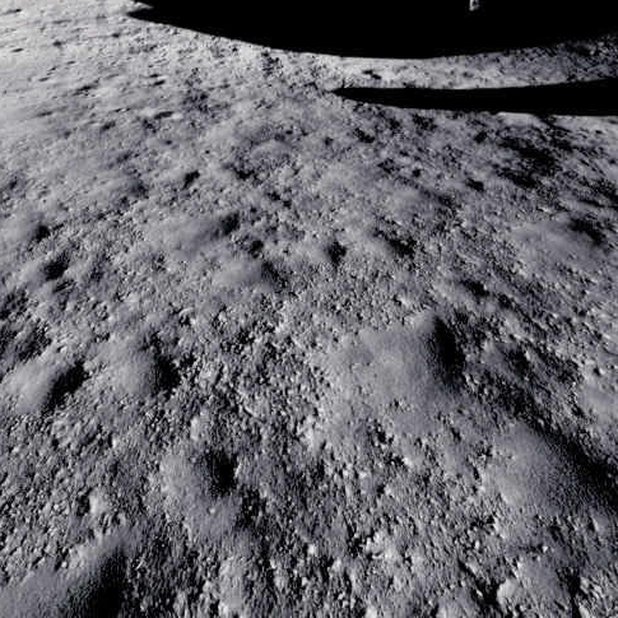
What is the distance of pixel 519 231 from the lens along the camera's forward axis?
7.04m

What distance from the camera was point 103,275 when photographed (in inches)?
219

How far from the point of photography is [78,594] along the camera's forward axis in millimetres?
2577

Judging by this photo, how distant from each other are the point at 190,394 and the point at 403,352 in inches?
92.9

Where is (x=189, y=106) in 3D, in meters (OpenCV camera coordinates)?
(-3.74, -6.19, 12.63)

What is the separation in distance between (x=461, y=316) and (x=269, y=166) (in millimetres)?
5943

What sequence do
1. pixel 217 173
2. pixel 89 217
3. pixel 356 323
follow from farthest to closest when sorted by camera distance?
pixel 217 173, pixel 89 217, pixel 356 323

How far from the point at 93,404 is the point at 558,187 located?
30.2 ft

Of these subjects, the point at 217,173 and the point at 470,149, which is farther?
the point at 470,149

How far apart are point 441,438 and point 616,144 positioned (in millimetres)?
11157

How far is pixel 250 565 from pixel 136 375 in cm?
227

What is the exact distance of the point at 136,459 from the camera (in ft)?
11.1

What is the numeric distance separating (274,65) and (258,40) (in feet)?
16.2

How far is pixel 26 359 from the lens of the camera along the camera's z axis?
168 inches

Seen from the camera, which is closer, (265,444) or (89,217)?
(265,444)

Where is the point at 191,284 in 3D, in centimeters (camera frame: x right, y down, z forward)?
(-163, -32, 552)

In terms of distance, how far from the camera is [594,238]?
6877 millimetres

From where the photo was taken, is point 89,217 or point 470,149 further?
point 470,149

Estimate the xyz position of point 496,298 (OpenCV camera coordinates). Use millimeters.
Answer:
(2378, -109, 5520)

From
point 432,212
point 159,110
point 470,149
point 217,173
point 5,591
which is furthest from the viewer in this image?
point 159,110

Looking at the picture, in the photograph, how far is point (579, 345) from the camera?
4817 millimetres

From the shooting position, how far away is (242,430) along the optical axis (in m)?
3.68

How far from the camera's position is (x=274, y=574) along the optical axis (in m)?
2.76
